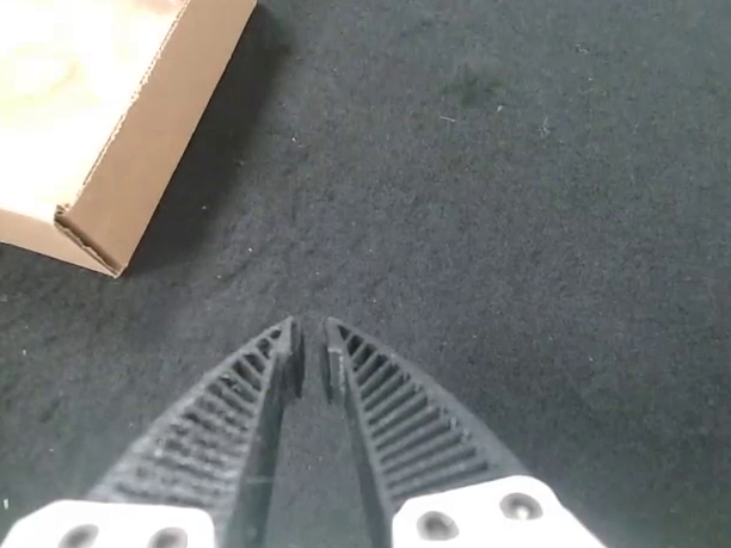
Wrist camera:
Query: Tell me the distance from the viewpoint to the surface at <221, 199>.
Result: About 22.8 cm from the camera.
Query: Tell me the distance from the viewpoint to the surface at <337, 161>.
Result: About 23.4 cm from the camera.
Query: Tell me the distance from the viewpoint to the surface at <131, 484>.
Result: About 8.6 cm from the camera.
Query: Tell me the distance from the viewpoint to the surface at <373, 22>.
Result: About 26.3 cm from the camera.
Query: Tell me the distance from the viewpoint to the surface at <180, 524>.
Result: About 7.6 cm from the camera.
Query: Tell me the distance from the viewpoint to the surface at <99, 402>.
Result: About 19.8 cm from the camera.
